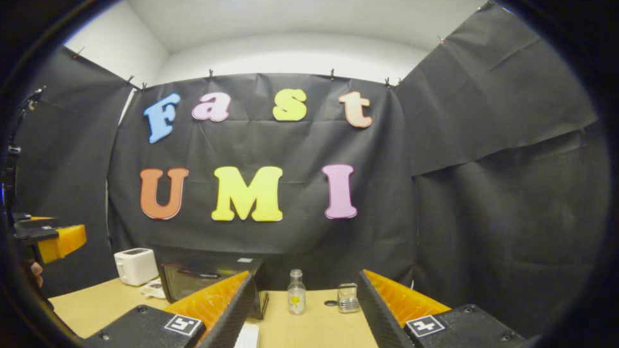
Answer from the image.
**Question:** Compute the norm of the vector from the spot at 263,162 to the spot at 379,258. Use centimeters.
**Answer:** 82.1 cm.

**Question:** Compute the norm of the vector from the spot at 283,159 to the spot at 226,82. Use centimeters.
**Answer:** 71.7 cm.

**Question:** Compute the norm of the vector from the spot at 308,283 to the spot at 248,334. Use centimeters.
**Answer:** 51.5 cm.

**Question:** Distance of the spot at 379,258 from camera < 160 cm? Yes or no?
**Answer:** Yes.

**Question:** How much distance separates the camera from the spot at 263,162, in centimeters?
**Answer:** 102.0 cm.

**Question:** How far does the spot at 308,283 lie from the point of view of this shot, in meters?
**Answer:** 0.864 m.

